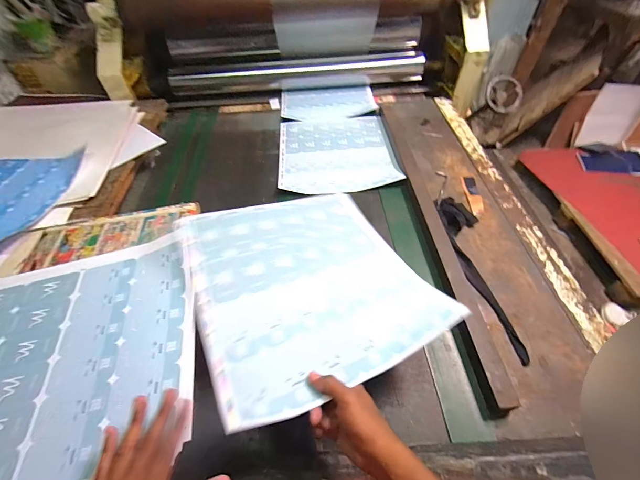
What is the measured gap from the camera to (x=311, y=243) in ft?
1.949

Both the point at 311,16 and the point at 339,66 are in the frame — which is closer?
the point at 311,16

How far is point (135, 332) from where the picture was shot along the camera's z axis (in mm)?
466

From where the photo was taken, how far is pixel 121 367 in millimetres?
435

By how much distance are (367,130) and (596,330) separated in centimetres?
81.3

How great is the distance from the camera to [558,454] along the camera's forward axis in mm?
446

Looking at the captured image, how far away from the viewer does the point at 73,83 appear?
46.68 inches

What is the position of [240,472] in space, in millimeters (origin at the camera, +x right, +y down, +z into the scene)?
(-118, 347, 451)

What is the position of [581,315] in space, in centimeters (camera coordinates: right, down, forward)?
(51.5, 14.9, 59.7)

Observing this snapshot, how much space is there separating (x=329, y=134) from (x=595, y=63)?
84.24 inches

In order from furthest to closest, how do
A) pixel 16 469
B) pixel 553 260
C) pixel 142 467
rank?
pixel 553 260, pixel 16 469, pixel 142 467

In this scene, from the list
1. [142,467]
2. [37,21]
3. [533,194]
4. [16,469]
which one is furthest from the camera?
[533,194]

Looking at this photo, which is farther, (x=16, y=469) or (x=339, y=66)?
(x=339, y=66)

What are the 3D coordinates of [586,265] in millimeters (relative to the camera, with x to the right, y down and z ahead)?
(1383, 132, 1574)

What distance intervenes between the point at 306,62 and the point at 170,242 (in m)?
1.035

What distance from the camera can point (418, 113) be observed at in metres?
1.116

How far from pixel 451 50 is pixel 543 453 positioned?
1257 millimetres

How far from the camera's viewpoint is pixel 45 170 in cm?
82.6

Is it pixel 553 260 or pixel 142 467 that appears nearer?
pixel 142 467

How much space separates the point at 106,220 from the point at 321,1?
951 millimetres

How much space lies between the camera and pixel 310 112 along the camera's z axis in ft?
3.746

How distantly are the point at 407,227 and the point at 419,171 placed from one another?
0.739ft

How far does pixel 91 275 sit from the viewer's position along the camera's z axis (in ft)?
1.772
